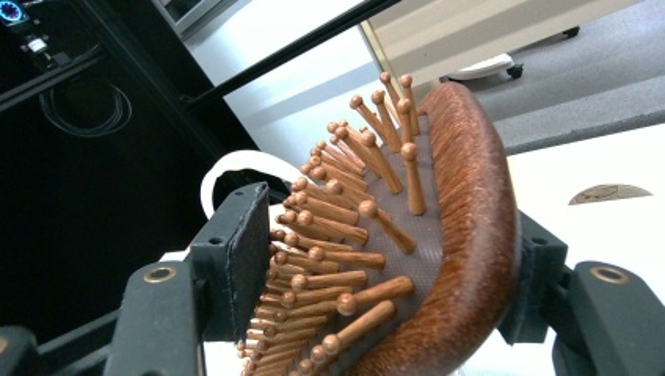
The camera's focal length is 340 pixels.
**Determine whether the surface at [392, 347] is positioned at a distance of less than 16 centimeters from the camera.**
Yes.

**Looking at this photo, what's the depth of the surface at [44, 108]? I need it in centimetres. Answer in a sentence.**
The depth is 112.5 centimeters.

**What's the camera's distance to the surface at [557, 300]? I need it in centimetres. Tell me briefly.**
7.7 centimeters from the camera.

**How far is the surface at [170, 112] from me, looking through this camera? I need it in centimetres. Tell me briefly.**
Approximately 133.4 centimeters.

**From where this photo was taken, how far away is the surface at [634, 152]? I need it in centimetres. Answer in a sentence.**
I'd estimate 25.9 centimeters.

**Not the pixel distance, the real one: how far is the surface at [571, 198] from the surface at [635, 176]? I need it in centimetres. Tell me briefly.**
roughly 4.2 centimeters

